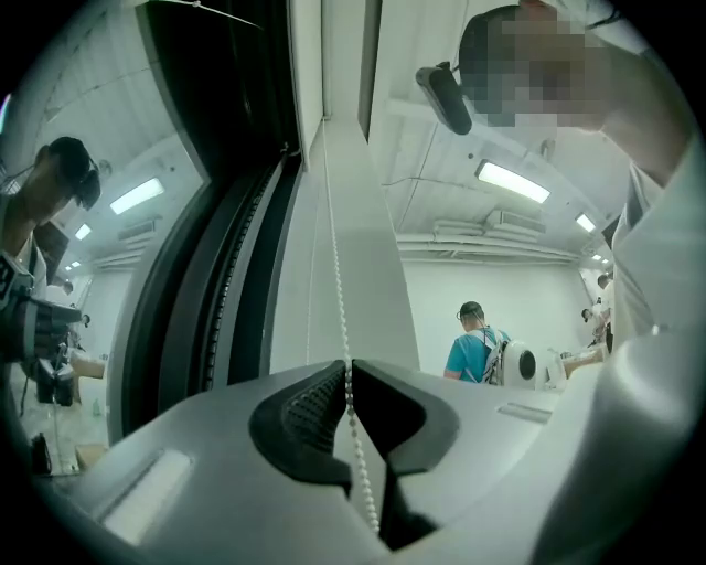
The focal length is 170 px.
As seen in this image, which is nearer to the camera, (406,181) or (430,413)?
(430,413)

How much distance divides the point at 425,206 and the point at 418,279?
955 millimetres

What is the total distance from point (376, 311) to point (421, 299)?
6.579 ft

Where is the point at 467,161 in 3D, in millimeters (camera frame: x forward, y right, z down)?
(1263, 1181, -1201)

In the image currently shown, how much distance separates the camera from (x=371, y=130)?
3.594 feet

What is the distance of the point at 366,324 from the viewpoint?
259 mm

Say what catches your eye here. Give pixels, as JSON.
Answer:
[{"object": "chain", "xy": [340, 299]}, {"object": "beads", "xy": [348, 360]}, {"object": "person", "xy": [55, 189]}]

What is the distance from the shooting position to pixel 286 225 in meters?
0.320

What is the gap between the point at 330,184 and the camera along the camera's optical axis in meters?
0.425

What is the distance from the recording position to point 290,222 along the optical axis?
0.352 meters

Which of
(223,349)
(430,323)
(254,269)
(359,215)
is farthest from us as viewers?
(430,323)

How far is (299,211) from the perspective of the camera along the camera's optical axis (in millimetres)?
370

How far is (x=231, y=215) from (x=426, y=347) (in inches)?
83.01

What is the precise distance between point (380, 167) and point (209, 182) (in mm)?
1561

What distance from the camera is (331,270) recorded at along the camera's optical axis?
301 mm

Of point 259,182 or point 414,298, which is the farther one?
point 414,298

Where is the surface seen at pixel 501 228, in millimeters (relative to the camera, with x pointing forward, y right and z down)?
(1826, 2143, -729)

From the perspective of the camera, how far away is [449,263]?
230.4 cm
